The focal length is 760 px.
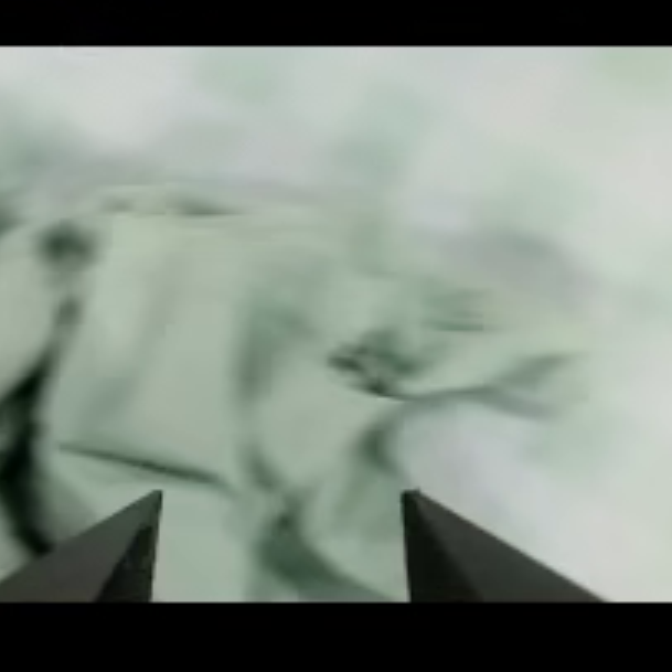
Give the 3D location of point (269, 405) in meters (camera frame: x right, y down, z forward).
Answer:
(-0.029, 0.031, 0.334)

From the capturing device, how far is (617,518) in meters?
0.351

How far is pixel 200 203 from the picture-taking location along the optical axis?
1.174 feet

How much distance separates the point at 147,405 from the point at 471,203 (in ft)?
0.564

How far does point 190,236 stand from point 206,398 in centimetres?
7.3

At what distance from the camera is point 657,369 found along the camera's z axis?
0.350 m

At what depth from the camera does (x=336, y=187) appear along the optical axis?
0.357m

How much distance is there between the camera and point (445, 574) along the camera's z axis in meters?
0.163

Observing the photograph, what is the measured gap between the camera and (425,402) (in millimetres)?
356

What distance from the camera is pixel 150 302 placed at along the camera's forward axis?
0.330 metres

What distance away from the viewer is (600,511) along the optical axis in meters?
0.351

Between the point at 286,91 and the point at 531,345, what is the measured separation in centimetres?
16.2

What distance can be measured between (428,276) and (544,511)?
0.392 ft

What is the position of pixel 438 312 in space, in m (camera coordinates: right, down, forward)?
(0.046, -0.010, 0.348)

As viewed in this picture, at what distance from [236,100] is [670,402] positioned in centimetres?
24.0

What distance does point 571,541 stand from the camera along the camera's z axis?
35.1cm

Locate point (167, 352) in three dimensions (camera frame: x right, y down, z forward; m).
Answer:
(-0.074, 0.007, 0.327)

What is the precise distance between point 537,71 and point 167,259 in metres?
0.184
